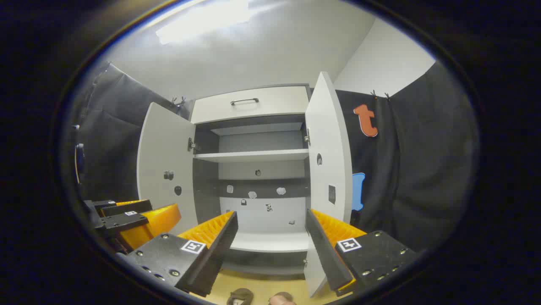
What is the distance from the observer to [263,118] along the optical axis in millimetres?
519

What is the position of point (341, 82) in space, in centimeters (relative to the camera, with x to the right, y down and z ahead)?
(121.4, -141.7, 178.9)

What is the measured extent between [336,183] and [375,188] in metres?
0.784

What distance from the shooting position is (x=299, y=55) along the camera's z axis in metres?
1.516

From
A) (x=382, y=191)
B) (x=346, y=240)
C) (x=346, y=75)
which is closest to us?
(x=346, y=240)

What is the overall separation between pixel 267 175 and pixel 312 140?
397 mm

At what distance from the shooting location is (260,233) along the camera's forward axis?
2.011 ft

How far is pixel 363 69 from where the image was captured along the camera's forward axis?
3.776ft

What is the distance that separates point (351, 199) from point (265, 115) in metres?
0.428

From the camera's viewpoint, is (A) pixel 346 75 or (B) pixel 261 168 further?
(A) pixel 346 75

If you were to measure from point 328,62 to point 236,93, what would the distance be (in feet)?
6.954

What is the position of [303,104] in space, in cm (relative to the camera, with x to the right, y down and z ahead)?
(12.7, -22.4, 48.5)

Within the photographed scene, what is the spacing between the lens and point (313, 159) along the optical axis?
1.314 feet

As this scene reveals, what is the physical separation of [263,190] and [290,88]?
0.593 metres

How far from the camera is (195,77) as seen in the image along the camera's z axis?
150.5 centimetres

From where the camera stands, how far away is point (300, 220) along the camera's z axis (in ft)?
2.165

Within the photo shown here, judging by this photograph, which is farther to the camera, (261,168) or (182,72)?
(182,72)

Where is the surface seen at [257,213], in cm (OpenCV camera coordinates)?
(-7.8, 36.6, 69.3)

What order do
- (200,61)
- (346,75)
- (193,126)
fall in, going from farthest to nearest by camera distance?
(346,75) > (200,61) > (193,126)

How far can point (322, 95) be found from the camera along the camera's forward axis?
0.857ft

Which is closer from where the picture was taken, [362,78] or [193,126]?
[193,126]

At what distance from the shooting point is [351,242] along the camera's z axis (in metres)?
0.063

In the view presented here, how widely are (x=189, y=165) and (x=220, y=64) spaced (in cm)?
178.5
